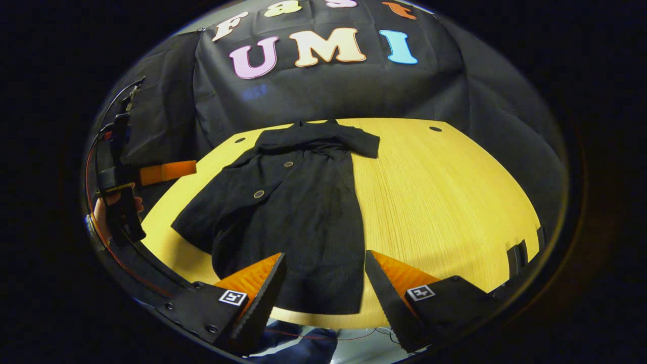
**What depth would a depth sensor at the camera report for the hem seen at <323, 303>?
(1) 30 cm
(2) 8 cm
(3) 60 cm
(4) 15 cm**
4

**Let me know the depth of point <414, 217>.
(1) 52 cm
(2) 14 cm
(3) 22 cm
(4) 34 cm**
3

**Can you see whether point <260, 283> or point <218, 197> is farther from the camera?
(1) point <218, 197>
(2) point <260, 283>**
1

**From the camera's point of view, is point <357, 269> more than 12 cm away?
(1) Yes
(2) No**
1

